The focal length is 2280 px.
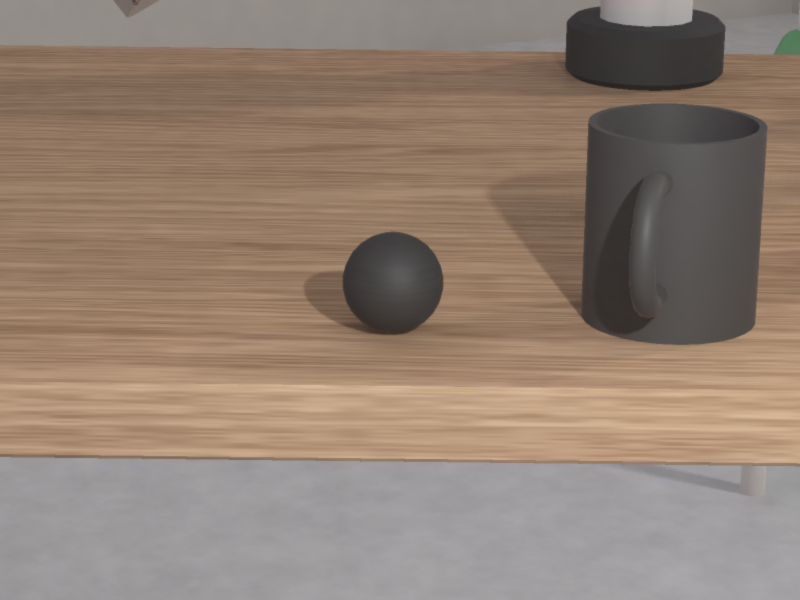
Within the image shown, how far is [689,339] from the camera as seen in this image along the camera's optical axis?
35.11 inches

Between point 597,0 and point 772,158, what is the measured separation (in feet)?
13.165

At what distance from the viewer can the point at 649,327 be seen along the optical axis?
89.2 cm

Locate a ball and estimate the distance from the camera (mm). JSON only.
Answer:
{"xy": [393, 282], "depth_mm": 879}

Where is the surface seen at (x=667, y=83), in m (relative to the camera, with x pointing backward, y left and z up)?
(-1.326, -0.155, 0.126)

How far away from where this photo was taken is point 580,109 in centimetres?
128.2

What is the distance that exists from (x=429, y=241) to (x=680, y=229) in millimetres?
176

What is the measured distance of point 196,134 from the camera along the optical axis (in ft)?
3.984

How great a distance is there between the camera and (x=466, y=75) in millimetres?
1365

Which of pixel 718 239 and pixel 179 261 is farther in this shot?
pixel 179 261

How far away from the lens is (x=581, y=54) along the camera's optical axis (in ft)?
4.404

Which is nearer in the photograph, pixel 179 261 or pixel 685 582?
pixel 179 261

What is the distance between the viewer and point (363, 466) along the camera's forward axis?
2.650m

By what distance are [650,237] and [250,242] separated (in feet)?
0.779

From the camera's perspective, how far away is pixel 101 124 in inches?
48.57

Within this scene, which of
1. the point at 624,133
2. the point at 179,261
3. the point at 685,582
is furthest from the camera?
the point at 685,582

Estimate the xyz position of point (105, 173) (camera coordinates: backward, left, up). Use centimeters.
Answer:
(-113.4, 14.6, 6.3)

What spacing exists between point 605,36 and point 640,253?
500 mm
